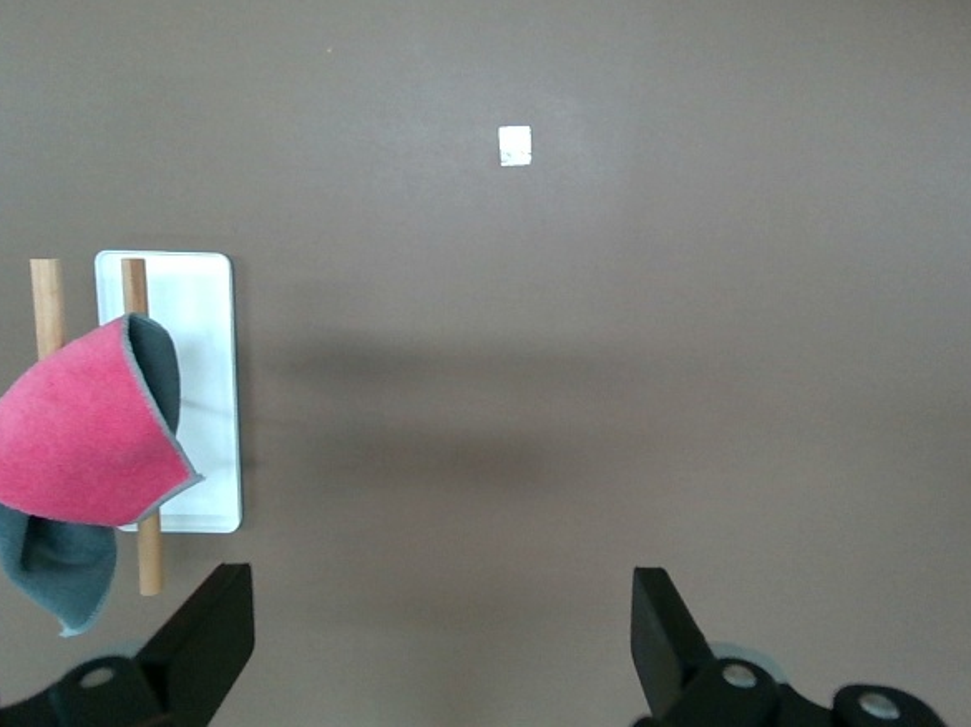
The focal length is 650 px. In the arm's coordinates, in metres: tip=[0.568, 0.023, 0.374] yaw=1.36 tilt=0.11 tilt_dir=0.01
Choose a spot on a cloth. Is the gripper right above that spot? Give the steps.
Cloth: at (67, 435)
Spot straight below the gripper: (463, 322)
Error right in the picture ~ -0.228 m
Error up in the picture ~ -0.030 m
Picture right, in the arm's axes = (cos(yaw), sin(yaw)) = (cos(1.36), sin(1.36)) = (0.209, 0.978)
Picture up, in the arm's axes = (-sin(yaw), cos(yaw)) = (-0.978, 0.209)
Move = error right * picture right + error up * picture up = -0.228 * (0.209, 0.978) + (-0.030) * (-0.978, 0.209) = (-0.018, -0.229) m
Target = tip + move = (0.568, 0.023) + (-0.018, -0.229) = (0.550, -0.206) m
Length of the move = sqrt((-0.018)**2 + (-0.229)**2) = 0.230 m
Lined up (within 0.02 m)? 0.230 >= 0.02, so no
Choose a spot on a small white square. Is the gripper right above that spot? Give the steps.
Small white square: at (513, 146)
Spot straight below the gripper: (463, 322)
Error right in the picture ~ 0.043 m
Error up in the picture ~ 0.141 m
Picture right, in the arm's axes = (cos(yaw), sin(yaw)) = (cos(1.36), sin(1.36)) = (0.209, 0.978)
Picture up, in the arm's axes = (-sin(yaw), cos(yaw)) = (-0.978, 0.209)
Move = error right * picture right + error up * picture up = 0.043 * (0.209, 0.978) + 0.141 * (-0.978, 0.209) = (-0.129, 0.072) m
Target = tip + move = (0.568, 0.023) + (-0.129, 0.072) = (0.439, 0.095) m
Length of the move = sqrt((-0.129)**2 + 0.072**2) = 0.148 m
Lined up (within 0.02 m)? 0.148 >= 0.02, so no
